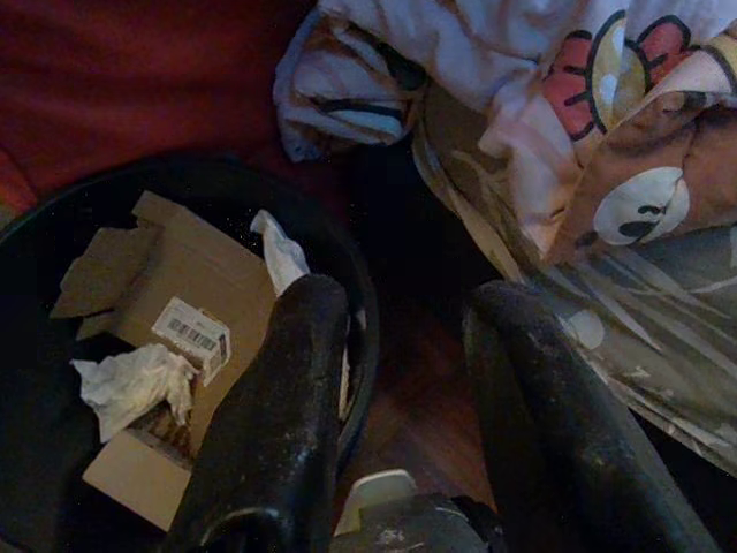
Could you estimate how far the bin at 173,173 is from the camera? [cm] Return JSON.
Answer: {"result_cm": 35.0}
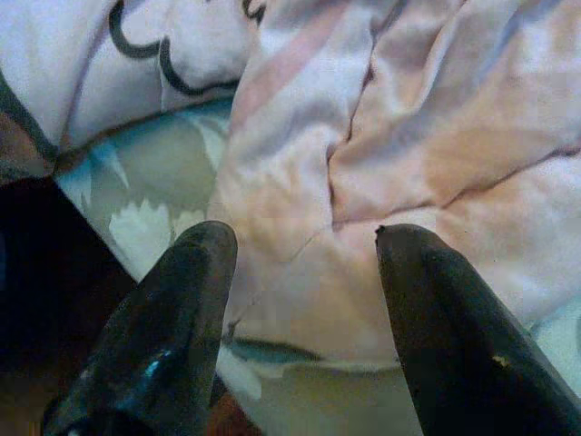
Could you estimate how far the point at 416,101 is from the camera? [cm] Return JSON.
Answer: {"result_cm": 11.0}
